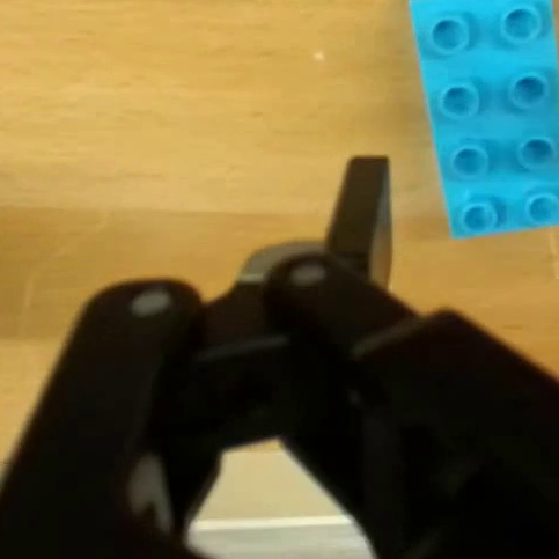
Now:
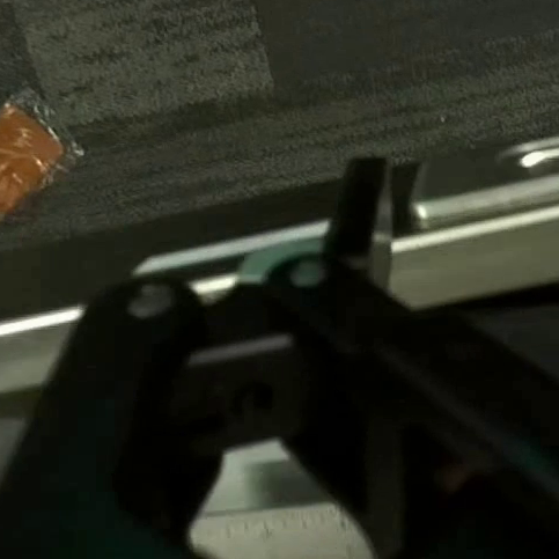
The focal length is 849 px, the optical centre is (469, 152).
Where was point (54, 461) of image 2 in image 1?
on the gripper
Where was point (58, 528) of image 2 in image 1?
on the gripper
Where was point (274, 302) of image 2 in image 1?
on the gripper
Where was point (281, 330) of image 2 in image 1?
on the gripper
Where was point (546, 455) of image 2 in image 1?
on the gripper
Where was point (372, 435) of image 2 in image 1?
on the gripper
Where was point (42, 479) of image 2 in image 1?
on the gripper
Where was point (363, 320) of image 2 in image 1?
on the gripper
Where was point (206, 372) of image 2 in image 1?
on the gripper
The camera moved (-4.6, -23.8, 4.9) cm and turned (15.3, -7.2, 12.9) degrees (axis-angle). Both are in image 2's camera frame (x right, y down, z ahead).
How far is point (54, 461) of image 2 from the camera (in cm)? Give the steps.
In image 1: it moves with the camera, so can't triangulate
Depth by eye ~ 8.0 cm
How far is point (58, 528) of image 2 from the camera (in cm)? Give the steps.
In image 1: it moves with the camera, so can't triangulate
Depth by eye ~ 7.3 cm
